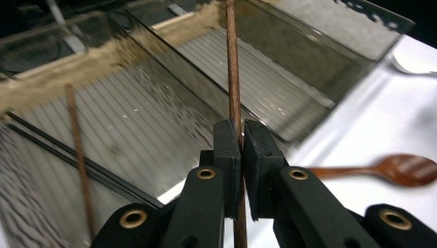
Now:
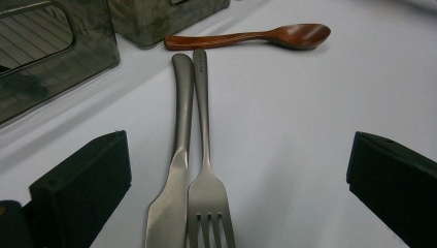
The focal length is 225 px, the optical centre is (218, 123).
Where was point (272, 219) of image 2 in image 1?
out of view
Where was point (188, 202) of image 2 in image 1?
out of view
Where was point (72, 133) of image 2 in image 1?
out of view
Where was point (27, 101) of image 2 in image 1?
out of view
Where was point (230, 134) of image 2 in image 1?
out of view
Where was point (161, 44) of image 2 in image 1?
hidden
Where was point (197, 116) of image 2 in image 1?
out of view
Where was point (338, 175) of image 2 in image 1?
out of view
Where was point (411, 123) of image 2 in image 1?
out of view
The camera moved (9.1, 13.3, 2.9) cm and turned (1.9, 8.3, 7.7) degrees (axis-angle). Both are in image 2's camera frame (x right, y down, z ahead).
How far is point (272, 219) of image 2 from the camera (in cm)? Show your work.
Match in image 1: out of view, so can't triangulate
Depth ≈ 13.1 cm
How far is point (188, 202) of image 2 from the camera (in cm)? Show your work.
Match in image 1: out of view, so can't triangulate
Depth ≈ 12.9 cm
